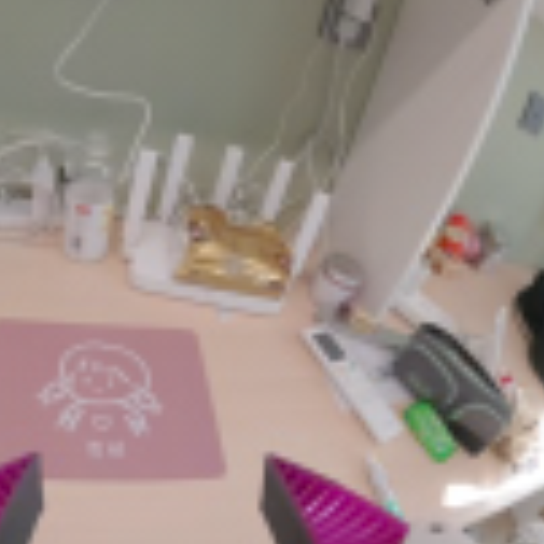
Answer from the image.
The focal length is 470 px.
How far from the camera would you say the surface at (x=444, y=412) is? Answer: 61.6 centimeters
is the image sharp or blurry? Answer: Blurry and low-res
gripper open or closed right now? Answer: The gripper is open, with a wide gap between its two fingers.
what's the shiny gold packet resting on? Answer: It's resting on the white router with the upright antennas.
